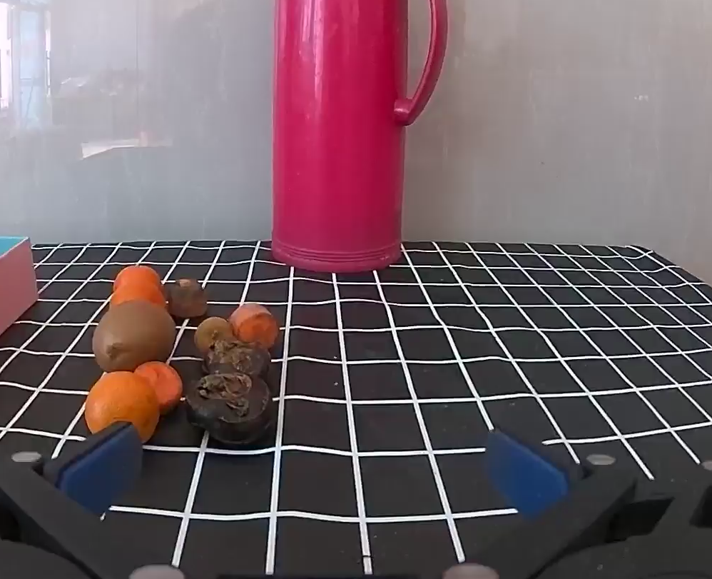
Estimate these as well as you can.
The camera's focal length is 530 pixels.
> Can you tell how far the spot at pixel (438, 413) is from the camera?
The spot at pixel (438, 413) lies at roughly 11.7 in from the camera.
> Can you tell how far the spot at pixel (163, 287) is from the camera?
The spot at pixel (163, 287) lies at roughly 15.4 in from the camera.
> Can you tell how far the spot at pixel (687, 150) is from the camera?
The spot at pixel (687, 150) lies at roughly 24.1 in from the camera.
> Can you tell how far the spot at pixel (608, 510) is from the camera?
The spot at pixel (608, 510) lies at roughly 2.7 in from the camera.
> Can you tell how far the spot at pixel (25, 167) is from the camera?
The spot at pixel (25, 167) lies at roughly 22.0 in from the camera.
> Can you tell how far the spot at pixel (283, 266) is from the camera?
The spot at pixel (283, 266) lies at roughly 19.9 in from the camera.
